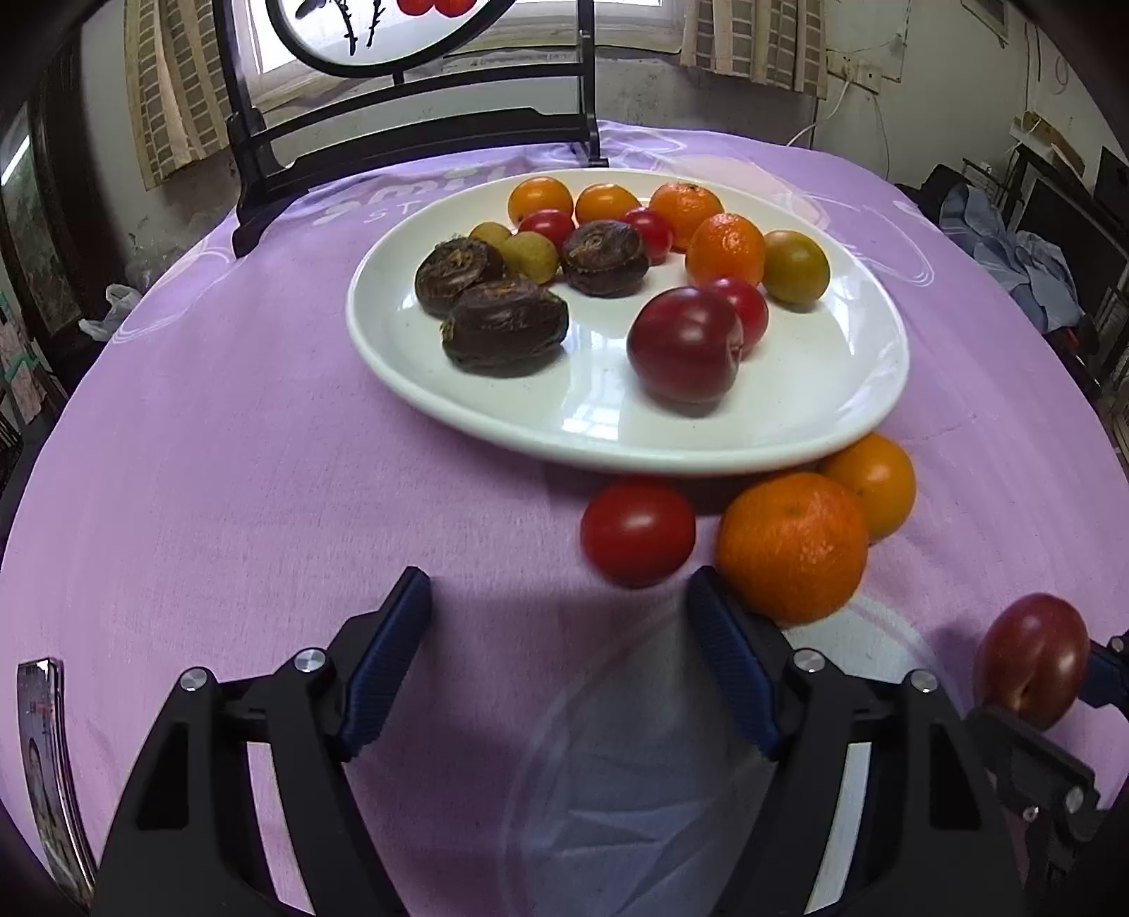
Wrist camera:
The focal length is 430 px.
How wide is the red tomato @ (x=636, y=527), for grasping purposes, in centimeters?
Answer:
Best guess: 2.9 centimeters.
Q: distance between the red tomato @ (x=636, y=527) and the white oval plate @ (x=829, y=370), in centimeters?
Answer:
Approximately 12.4 centimeters.
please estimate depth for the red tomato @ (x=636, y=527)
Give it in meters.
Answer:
That's 0.107 meters.
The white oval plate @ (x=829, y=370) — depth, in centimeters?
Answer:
Depth: 15.9 centimeters.
